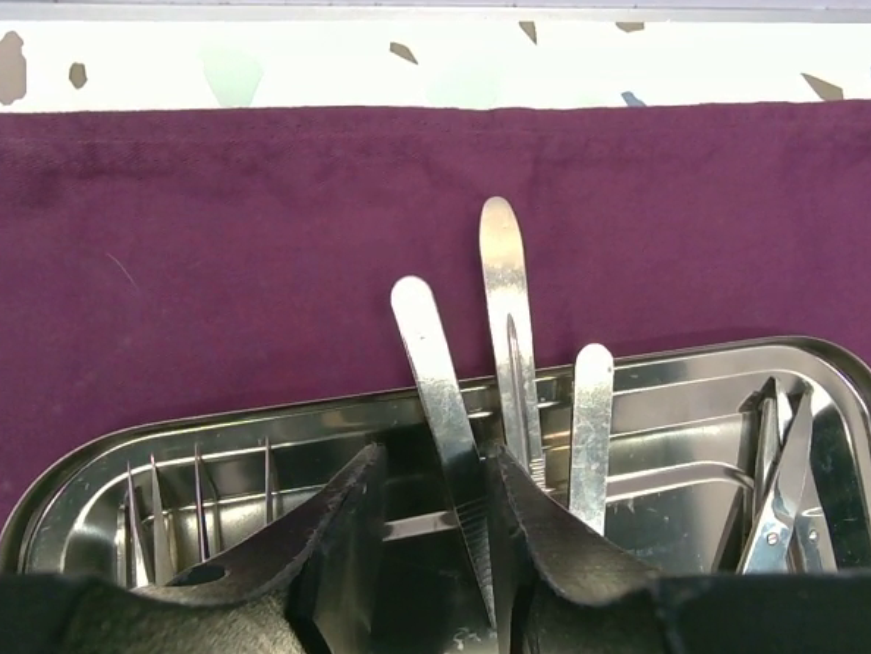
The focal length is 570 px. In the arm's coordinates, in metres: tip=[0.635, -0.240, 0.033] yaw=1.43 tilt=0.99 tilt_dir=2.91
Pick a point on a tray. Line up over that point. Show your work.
Tray: at (685, 428)
Spot straight below the gripper: (437, 451)
Gap right in the image ≈ 0.076 m
Gap up in the image ≈ 0.007 m
Image right, in the arm's axes = (cos(yaw), sin(yaw)) = (cos(1.43), sin(1.43)) = (0.140, 0.990)
Image up, in the arm's axes = (-sin(yaw), cos(yaw)) = (-0.990, 0.140)
Move = gap right · image right + gap up · image up = 0.076 · (0.140, 0.990) + 0.007 · (-0.990, 0.140) = (0.004, 0.076) m
Target = tip + move = (0.635, -0.240) + (0.004, 0.076) = (0.639, -0.164) m
Distance to move = √(0.004² + 0.076²) = 0.076 m
Lined up to begin with (within 0.02 m)? 0.076 ≥ 0.02, so no
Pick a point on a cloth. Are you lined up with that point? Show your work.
Cloth: at (192, 263)
Spot straight below the gripper: (437, 451)
Gap right in the image ≈ -0.066 m
Gap up in the image ≈ 0.049 m
Image right, in the arm's axes = (cos(yaw), sin(yaw)) = (cos(1.43), sin(1.43)) = (0.140, 0.990)
Image up, in the arm's axes = (-sin(yaw), cos(yaw)) = (-0.990, 0.140)
Move = gap right · image right + gap up · image up = -0.066 · (0.140, 0.990) + 0.049 · (-0.990, 0.140) = (-0.058, -0.058) m
Target = tip + move = (0.635, -0.240) + (-0.058, -0.058) = (0.577, -0.298) m
Distance to move = √((-0.058)² + (-0.058)²) = 0.082 m
Lined up (within 0.02 m)? 0.082 ≥ 0.02, so no
